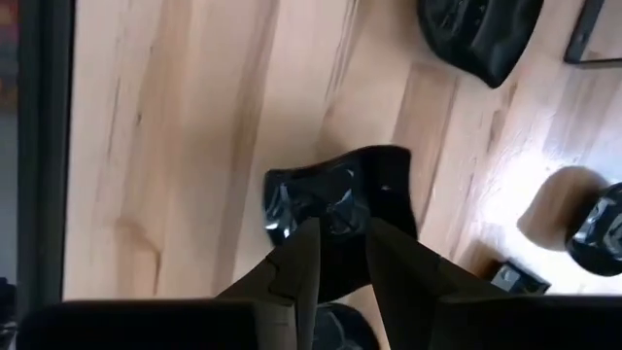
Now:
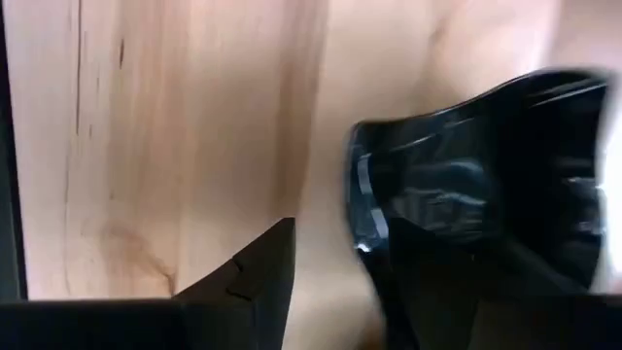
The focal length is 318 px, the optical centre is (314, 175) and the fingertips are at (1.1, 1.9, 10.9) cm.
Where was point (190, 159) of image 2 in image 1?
[176, 178]
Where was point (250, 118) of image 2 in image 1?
[214, 154]
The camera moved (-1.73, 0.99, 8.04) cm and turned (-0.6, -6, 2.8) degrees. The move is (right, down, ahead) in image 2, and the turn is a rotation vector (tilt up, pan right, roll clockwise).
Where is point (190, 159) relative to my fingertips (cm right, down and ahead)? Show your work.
Match in image 1: (176, 178)
Lens distortion: small
With the camera's turn undone = (176, 178) rotated by (0.6, 6, -2.8) degrees = (214, 180)
Shift in x = 214 - 190 = 24 px
Pixels from centre = 214 - 314 = -100 px
Depth = (focal length * move right - pixels from centre * move ahead) / shift = (318 * (-1.73) - (-100) * 8.04) / 24 = (-550.14 - (-804)) / 24 = 253.86 / 24 = 10.6 cm
Right of the camera = (x - centre x) * depth / focal length = (190 - 314) * 10.6 / 318 = -4.1 cm
Down from the camera = (y - centre y) * depth / focal length = (159 - 175) * 10.6 / 318 = -0.5 cm
Offset = (right, down, depth) - fingertips = (-4.1, -0.5, 10.6) - (1.1, 1.9, 10.9) = (-5.2, -2.4, -0.3) cm
Between the fingers? no
